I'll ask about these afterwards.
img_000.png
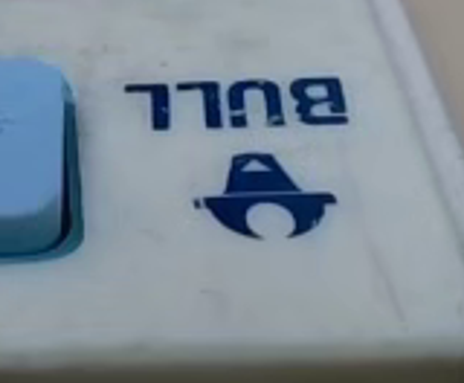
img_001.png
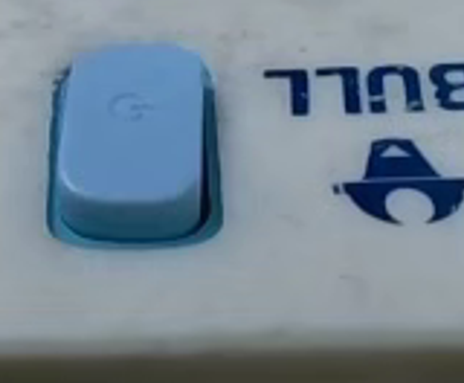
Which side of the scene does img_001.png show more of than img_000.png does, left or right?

left

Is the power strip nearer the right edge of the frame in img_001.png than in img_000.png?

yes

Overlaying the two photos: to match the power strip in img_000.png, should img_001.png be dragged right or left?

left

